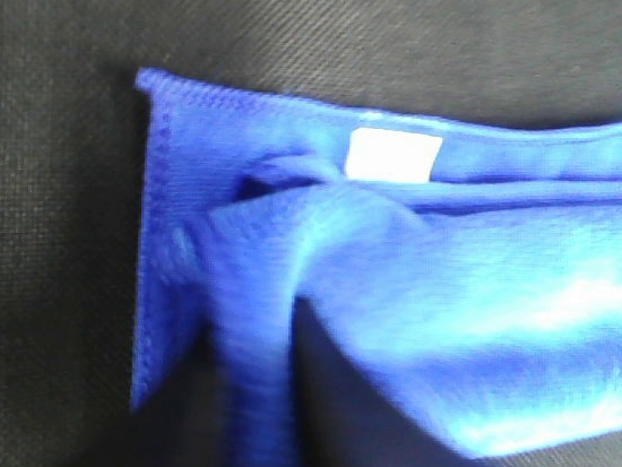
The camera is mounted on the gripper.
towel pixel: (x=374, y=276)
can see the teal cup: no
